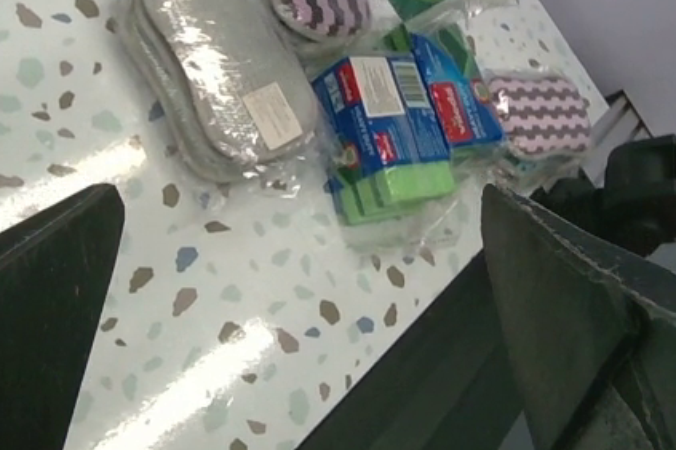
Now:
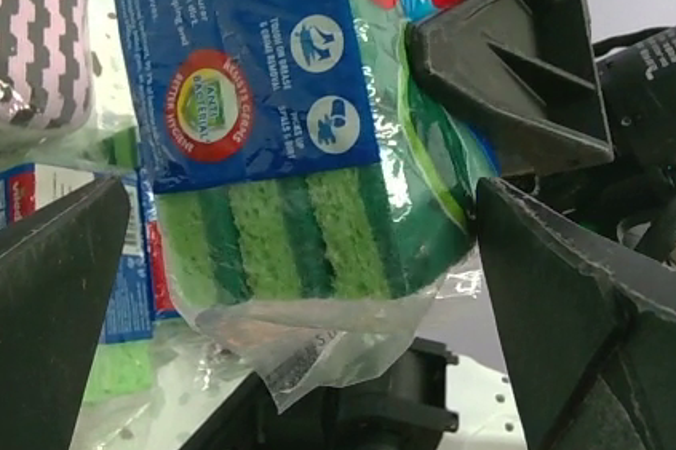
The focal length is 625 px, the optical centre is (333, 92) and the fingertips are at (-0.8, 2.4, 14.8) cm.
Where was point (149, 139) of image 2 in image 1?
[414, 31]
